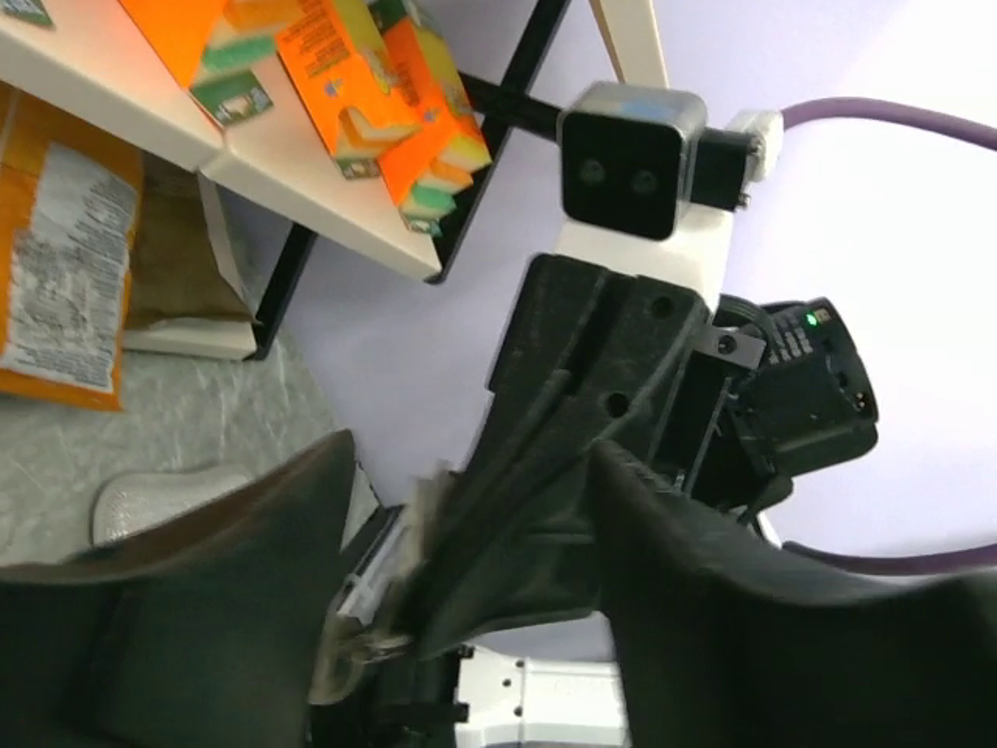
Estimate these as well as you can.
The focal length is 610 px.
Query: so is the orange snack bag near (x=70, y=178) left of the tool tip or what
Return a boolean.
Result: True
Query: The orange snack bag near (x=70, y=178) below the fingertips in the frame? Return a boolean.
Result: False.
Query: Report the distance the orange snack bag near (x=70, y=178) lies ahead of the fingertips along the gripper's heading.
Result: Approximately 253 millimeters.
